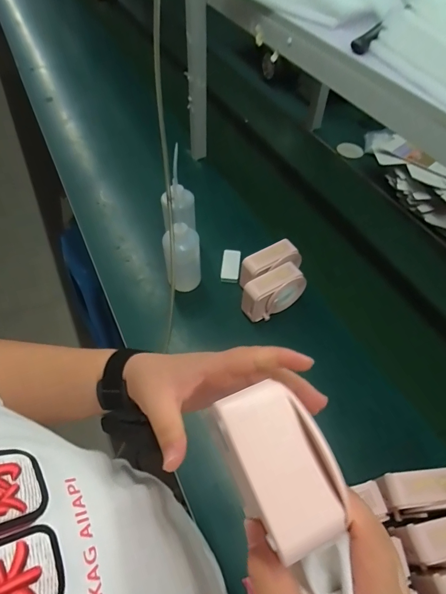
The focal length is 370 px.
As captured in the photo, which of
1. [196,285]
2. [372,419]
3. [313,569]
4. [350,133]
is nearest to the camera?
[313,569]

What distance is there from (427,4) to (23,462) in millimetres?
697

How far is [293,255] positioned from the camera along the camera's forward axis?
0.772 metres

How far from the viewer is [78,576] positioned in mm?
189

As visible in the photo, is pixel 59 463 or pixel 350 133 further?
pixel 350 133

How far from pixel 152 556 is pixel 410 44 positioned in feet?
2.239

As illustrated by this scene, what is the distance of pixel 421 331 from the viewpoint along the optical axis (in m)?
0.721

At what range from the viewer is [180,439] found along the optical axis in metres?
0.265

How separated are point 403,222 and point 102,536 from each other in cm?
103.3

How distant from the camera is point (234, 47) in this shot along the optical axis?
1355 mm

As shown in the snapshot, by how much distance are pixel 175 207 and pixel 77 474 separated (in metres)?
0.633

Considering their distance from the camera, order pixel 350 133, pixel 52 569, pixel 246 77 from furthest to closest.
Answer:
pixel 246 77 > pixel 350 133 > pixel 52 569

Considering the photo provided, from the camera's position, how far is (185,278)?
78.9cm

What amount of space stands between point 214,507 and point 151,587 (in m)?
0.426

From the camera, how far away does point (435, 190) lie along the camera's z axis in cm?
95.2

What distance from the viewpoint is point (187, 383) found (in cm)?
30.2

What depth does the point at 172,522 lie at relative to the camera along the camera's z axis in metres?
0.321

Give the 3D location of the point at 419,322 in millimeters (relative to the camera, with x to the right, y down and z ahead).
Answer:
(393, 51, 733)

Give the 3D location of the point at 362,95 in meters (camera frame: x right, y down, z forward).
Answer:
(0.248, -0.359, 0.652)

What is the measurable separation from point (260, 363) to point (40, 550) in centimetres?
17.7

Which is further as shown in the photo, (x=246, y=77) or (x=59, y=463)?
(x=246, y=77)

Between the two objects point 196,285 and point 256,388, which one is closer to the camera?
point 256,388

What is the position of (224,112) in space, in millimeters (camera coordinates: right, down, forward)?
(5, -592, 1170)
